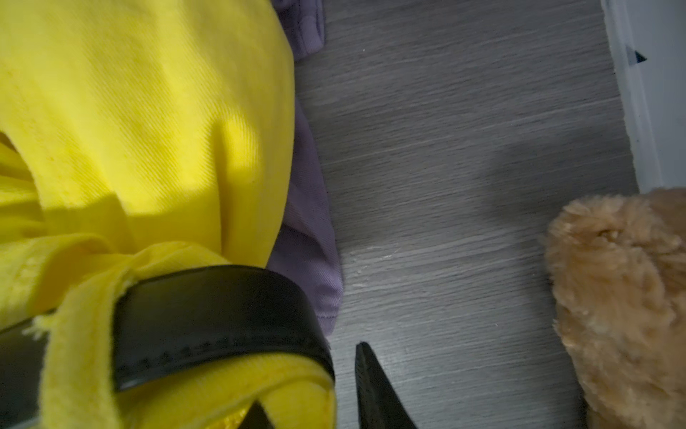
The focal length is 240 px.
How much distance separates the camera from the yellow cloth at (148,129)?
93 mm
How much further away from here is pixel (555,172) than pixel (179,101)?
75 mm
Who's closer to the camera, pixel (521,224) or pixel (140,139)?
pixel (140,139)
